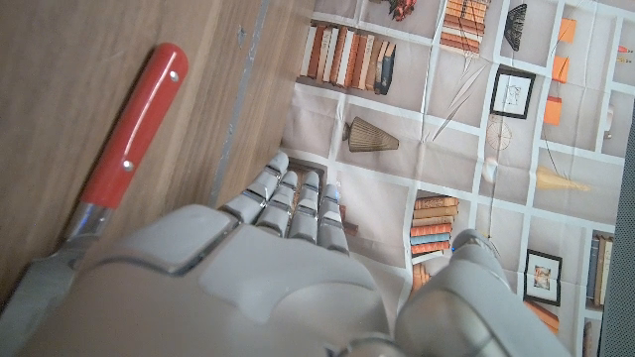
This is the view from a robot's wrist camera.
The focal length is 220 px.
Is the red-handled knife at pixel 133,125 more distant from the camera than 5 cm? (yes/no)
Yes

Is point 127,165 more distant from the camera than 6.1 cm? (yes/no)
Yes

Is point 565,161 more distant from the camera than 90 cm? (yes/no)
No

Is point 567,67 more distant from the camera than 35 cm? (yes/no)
Yes

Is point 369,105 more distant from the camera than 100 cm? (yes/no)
No

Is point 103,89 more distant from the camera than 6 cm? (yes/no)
Yes

